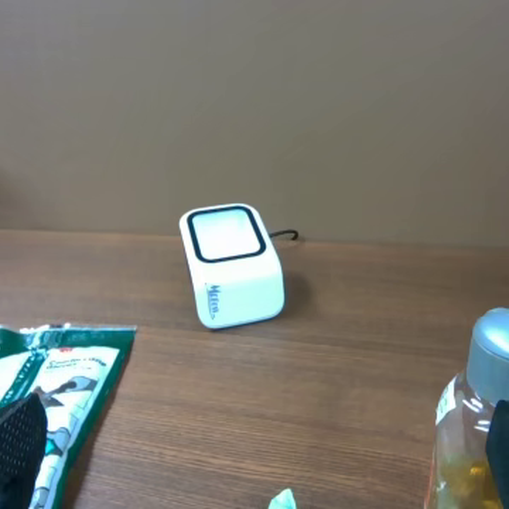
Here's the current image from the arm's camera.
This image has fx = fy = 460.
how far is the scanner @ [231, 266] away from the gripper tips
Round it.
0.35 m.
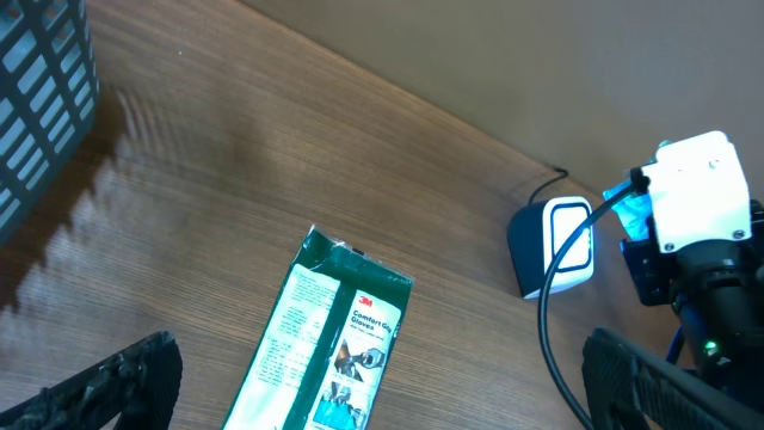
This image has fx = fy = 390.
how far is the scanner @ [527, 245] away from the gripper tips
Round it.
0.44 m.
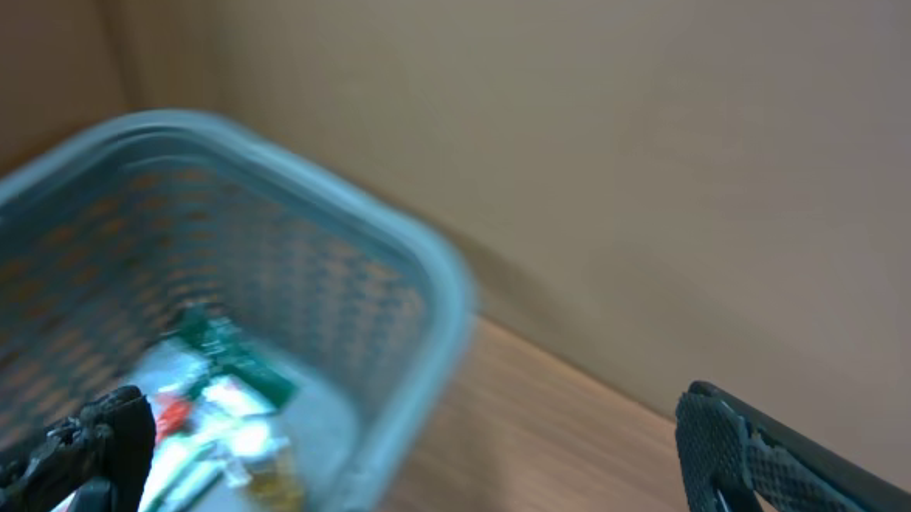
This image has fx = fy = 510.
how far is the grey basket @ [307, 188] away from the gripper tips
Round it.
0.28 m.
